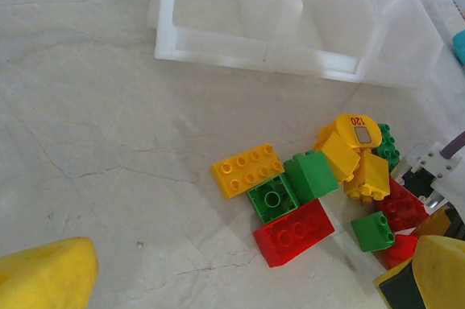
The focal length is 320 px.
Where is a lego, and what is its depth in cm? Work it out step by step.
Position in the image: (313, 175)
Edge pixels: (298, 154), (320, 197)
Size in pixels = sqrt((320 - 298)^2 + (197 - 154)^2) = 48 px
Actual size: about 4.2 cm
Depth = focal length * actual size / size in pixels = 320 * 4.2 / 48 = 28.0 cm
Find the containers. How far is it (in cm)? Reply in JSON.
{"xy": [240, 61], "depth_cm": 30.0}
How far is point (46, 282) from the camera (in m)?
0.072
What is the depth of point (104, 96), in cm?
25.8
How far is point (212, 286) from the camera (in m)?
0.231
